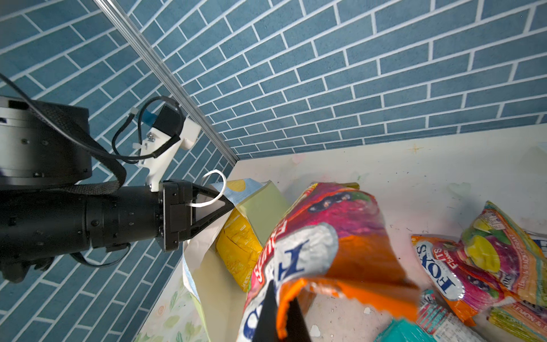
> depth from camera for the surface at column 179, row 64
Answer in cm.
62.4 cm
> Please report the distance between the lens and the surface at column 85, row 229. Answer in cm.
17.1 cm
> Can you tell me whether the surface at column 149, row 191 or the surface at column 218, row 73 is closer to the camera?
the surface at column 149, row 191
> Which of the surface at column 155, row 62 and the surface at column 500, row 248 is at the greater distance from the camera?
the surface at column 155, row 62
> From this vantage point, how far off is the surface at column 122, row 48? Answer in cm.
57.0 cm
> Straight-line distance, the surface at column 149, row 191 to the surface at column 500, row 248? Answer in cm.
44.1 cm
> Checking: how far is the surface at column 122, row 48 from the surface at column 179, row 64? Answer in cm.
15.1 cm
